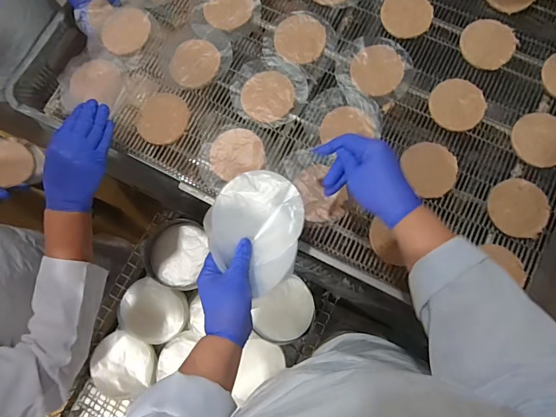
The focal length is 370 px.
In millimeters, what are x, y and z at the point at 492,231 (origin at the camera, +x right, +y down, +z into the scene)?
(315, 34, 543)

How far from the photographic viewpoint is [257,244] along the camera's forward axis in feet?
1.627

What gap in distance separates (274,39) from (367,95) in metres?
0.182

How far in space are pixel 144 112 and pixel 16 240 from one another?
1.129 ft

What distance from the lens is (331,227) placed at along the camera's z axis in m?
0.559

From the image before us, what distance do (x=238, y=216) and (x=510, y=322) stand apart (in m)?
0.318

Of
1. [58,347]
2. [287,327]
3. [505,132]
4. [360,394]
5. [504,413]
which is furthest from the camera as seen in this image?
[287,327]

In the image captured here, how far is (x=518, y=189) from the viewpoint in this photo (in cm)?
55.3

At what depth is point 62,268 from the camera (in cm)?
53.7

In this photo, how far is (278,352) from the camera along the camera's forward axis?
79.8cm

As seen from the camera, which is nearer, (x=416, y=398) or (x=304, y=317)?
(x=416, y=398)

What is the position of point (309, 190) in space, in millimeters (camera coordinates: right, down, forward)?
(48, -27, 563)

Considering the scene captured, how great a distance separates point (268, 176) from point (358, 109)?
0.204 m

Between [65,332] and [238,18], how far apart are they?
555 millimetres

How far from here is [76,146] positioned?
51.7 centimetres

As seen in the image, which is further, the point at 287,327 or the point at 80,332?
the point at 287,327

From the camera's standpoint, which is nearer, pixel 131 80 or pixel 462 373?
pixel 462 373

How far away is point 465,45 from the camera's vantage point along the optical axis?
59.8cm

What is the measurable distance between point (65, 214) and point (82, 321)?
156 millimetres

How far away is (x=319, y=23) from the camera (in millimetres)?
618

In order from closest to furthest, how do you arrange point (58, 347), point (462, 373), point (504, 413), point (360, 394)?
point (504, 413)
point (360, 394)
point (462, 373)
point (58, 347)

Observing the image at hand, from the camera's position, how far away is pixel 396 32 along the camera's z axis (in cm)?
61.3

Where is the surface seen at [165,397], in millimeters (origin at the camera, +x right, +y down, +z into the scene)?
(-110, 185, 372)
